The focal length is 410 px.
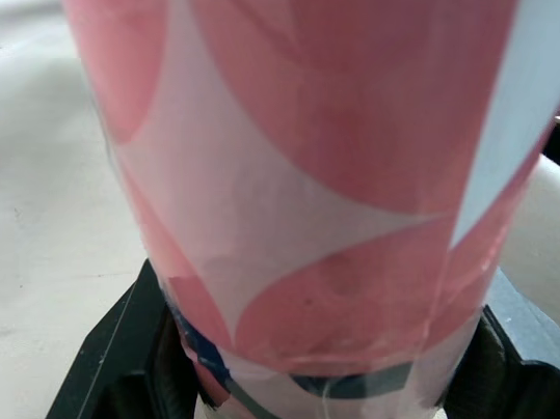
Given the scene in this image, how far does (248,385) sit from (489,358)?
3.8 cm

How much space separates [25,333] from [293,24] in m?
0.11

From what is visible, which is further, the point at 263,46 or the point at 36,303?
the point at 36,303

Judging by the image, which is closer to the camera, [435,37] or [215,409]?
[435,37]

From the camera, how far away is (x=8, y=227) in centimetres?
14.5

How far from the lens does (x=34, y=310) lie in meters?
0.12

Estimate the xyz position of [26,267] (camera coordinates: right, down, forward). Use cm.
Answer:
(-8.1, 1.8, 13.0)

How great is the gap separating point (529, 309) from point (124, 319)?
6.6 cm

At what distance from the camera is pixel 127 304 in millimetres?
69

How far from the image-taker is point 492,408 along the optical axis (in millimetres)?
64

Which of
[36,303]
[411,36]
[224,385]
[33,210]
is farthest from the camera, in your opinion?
[33,210]

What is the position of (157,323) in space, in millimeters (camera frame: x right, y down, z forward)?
(-20, 18, 65)

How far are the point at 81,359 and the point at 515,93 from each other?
0.234 feet

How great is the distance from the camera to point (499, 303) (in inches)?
2.61

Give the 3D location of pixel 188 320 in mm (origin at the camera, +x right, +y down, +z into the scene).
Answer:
(-14, 17, 62)

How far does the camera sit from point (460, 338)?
0.210ft

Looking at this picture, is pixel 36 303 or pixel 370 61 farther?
pixel 36 303

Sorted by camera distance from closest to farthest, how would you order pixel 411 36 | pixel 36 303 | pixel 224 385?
1. pixel 411 36
2. pixel 224 385
3. pixel 36 303

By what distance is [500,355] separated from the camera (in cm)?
6.1

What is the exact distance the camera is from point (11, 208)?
154 millimetres

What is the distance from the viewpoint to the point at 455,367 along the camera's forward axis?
0.225 feet

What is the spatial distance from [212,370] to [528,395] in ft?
0.16
